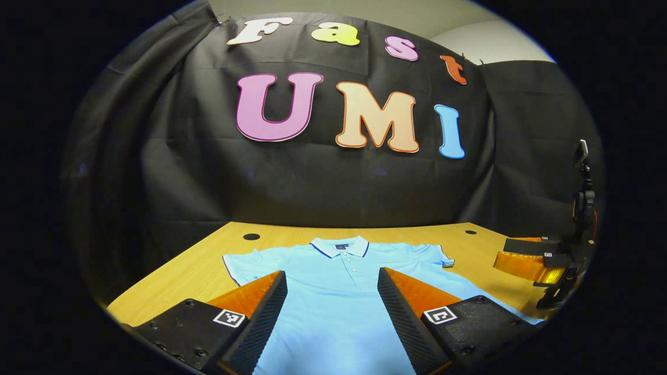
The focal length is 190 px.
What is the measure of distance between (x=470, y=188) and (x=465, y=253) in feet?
1.350

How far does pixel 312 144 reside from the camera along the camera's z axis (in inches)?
23.72

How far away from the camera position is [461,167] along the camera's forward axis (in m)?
0.658

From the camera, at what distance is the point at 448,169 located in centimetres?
65.8

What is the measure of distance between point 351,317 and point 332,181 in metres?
0.473

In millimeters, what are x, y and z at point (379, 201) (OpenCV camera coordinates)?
(160, 55, 637)

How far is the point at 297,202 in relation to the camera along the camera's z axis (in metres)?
0.612

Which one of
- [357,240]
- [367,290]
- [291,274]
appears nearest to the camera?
[367,290]

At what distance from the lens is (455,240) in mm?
500

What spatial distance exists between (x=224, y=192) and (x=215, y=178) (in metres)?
0.065

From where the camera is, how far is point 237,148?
58.5cm

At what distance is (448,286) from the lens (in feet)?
0.855

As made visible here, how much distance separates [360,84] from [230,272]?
0.773 meters

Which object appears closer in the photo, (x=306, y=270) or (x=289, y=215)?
(x=306, y=270)

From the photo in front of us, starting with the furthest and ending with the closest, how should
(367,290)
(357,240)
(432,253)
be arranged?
(357,240) → (432,253) → (367,290)

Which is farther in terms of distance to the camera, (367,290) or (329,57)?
(329,57)

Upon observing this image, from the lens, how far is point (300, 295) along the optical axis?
26.1cm

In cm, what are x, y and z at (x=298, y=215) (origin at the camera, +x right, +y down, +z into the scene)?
(-11.9, 10.7, 61.5)

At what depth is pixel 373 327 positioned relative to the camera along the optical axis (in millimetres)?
186

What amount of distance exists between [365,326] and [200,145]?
758mm

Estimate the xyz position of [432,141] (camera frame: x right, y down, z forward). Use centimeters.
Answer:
(39.4, -21.2, 64.0)

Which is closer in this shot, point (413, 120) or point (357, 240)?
point (357, 240)

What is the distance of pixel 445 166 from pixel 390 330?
0.689m
